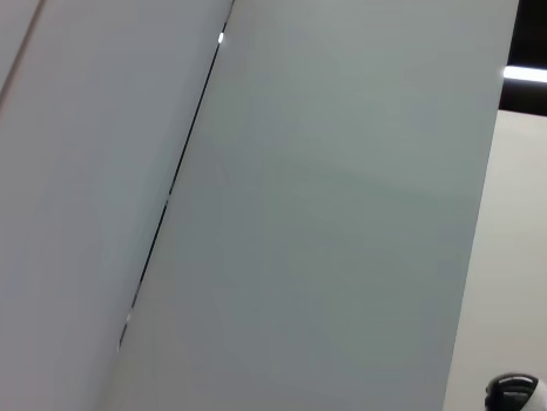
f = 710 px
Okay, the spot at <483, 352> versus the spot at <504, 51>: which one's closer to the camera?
the spot at <504, 51>

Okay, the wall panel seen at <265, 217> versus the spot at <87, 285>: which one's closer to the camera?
the spot at <87, 285>

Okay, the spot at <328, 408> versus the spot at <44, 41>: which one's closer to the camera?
the spot at <44, 41>

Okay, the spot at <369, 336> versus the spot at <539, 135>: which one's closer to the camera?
the spot at <369, 336>

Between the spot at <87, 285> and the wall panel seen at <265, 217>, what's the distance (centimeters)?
25.1 cm

